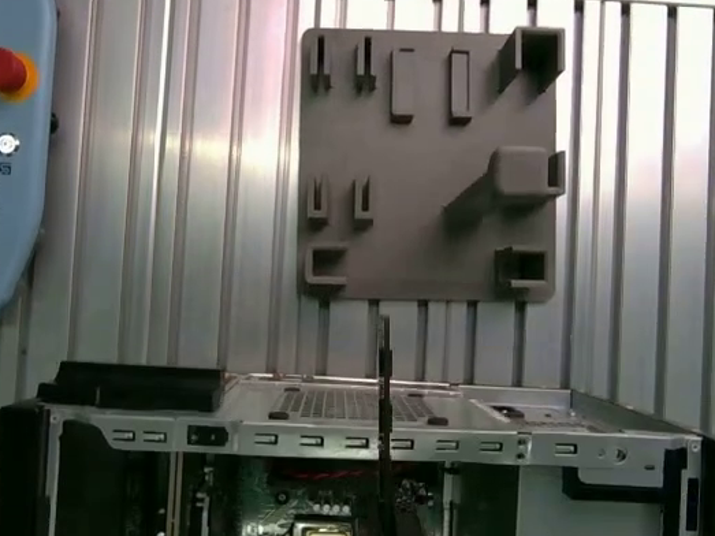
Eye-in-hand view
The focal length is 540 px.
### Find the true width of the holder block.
20.2cm

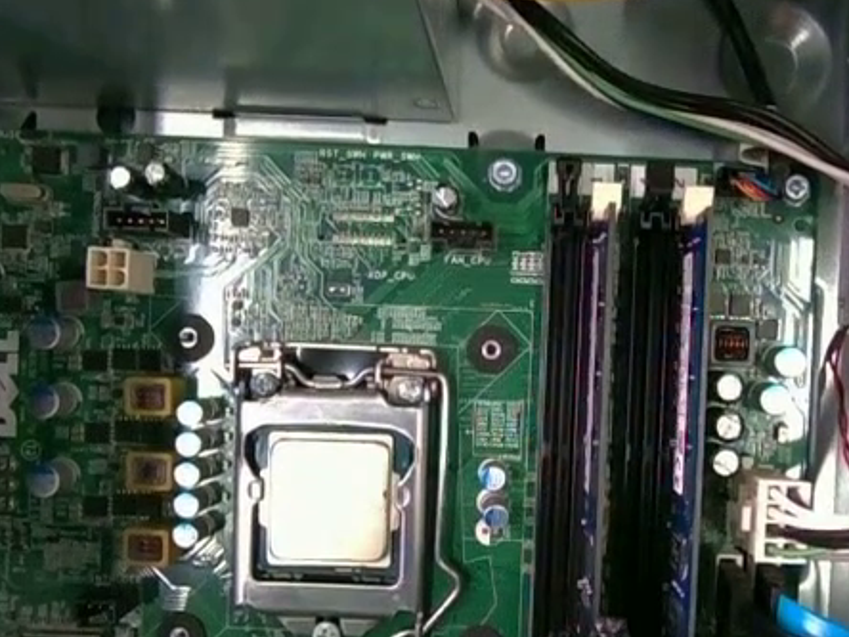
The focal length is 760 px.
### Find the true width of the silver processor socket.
5.0cm

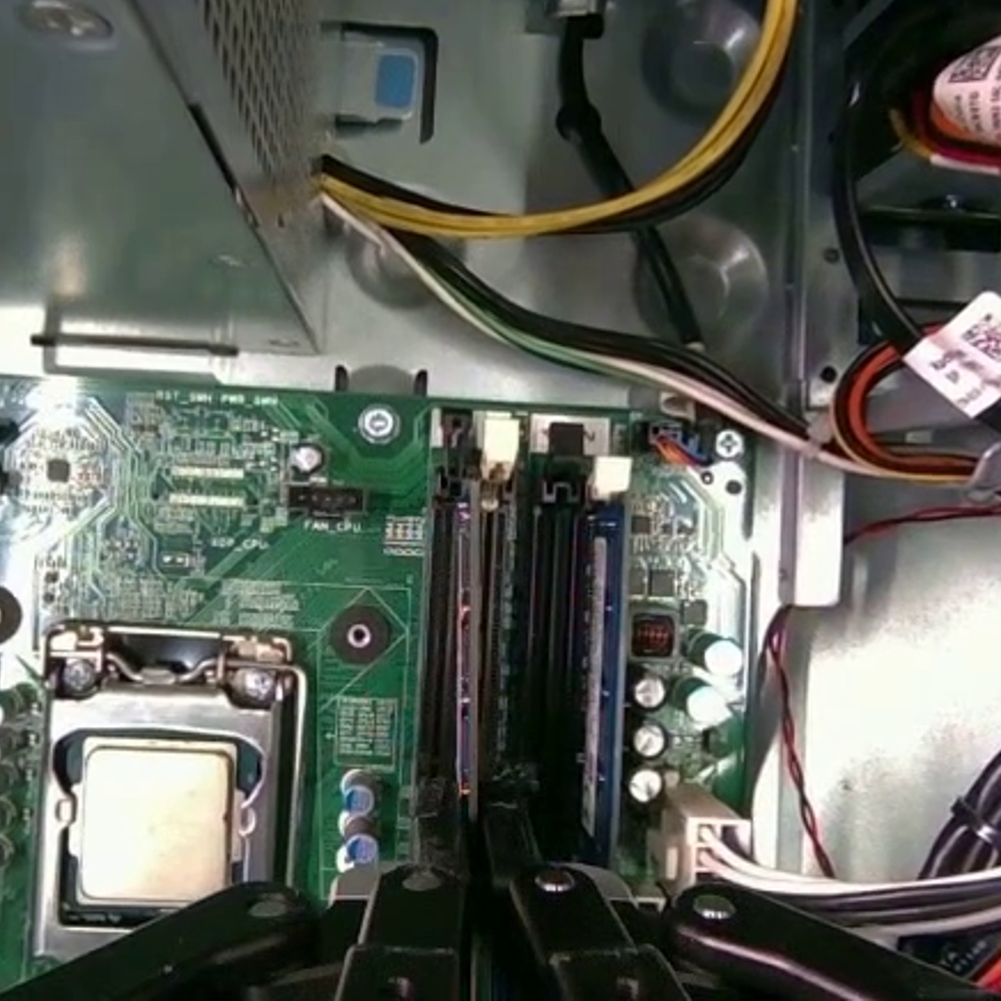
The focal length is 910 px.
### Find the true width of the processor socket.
3.2cm

